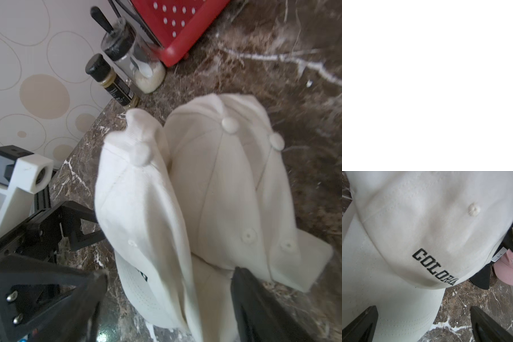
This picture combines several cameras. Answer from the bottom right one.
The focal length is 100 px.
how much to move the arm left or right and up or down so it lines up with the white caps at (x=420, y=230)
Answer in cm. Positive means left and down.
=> (+0.2, -7.0)
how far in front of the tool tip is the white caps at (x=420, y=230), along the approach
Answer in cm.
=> 1.9
